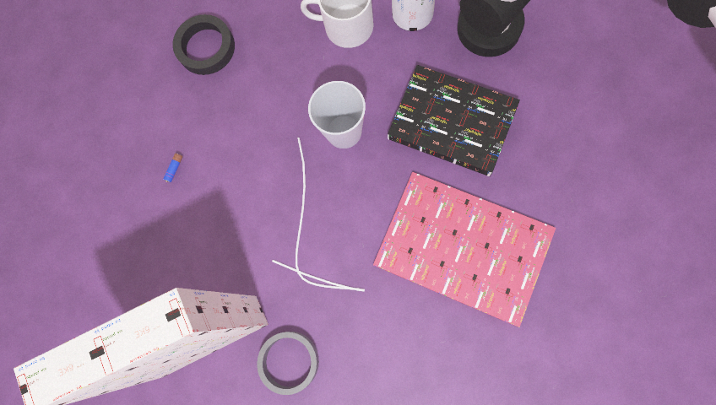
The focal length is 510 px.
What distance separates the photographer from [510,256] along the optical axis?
80.5 centimetres

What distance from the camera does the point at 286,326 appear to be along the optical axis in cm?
81.9

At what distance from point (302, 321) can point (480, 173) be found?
38.0 centimetres

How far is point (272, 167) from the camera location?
878mm

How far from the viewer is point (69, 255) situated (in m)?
0.874

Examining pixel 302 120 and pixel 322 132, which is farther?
pixel 302 120

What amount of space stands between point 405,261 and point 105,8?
2.444 ft

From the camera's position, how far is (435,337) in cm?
79.8

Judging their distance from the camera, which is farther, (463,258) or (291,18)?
(291,18)

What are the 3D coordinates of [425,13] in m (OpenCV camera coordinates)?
(0.114, -0.320, 0.863)

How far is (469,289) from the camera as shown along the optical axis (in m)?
0.799

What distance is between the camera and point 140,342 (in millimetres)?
524

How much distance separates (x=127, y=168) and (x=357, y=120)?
415 mm

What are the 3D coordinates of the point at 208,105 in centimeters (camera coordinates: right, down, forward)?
(-26.7, -17.5, 91.2)

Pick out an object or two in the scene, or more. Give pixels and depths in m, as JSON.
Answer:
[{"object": "battery", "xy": [172, 168], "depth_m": 0.877}, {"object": "book", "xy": [465, 248], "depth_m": 0.813}, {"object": "cup", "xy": [338, 112], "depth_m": 0.870}]

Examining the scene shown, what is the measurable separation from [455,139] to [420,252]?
0.194 meters

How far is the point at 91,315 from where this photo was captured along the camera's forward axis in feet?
2.784

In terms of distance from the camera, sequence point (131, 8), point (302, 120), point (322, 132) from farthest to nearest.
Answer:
point (131, 8) > point (302, 120) > point (322, 132)
